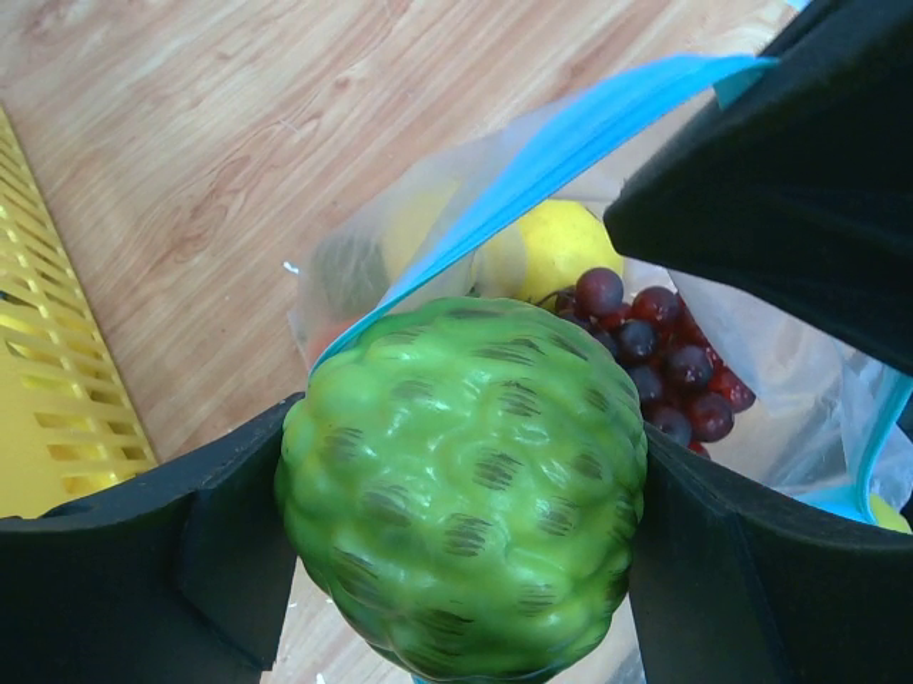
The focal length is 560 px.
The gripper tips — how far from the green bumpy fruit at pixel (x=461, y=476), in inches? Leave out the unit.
2.6

